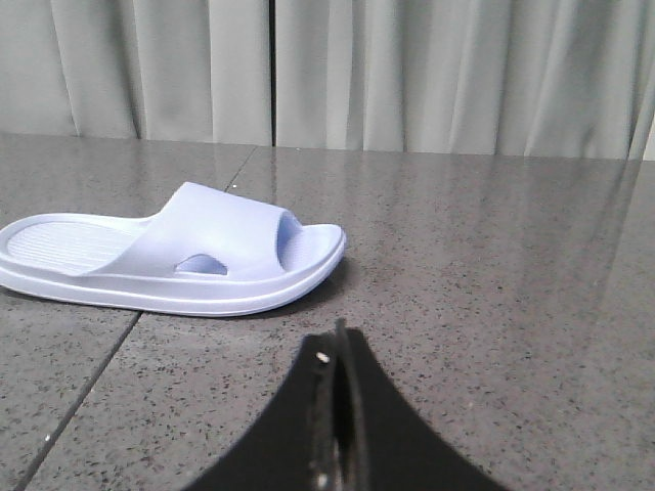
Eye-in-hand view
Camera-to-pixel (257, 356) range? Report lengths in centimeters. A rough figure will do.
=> Approx. 27 cm.
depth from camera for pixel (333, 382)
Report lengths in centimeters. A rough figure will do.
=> Approx. 9 cm.
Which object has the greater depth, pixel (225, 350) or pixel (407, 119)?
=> Pixel (407, 119).
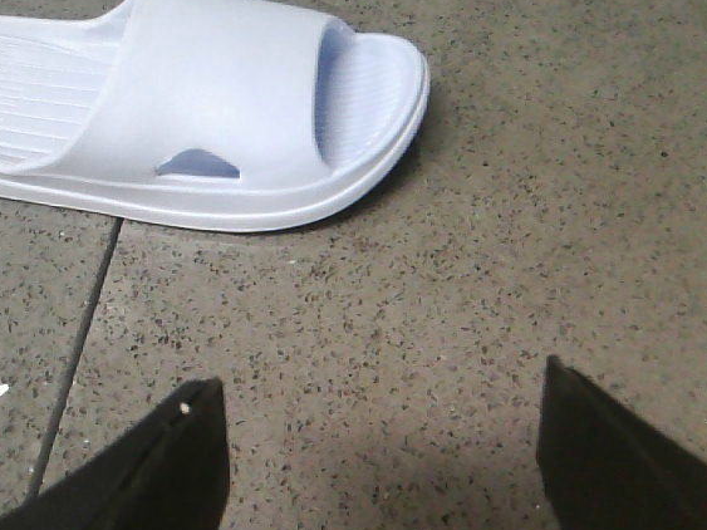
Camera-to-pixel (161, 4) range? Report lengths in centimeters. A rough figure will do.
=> Approx. 24 cm.
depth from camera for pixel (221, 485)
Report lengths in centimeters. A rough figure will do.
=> Approx. 11 cm.
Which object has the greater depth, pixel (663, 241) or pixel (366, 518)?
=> Pixel (663, 241).
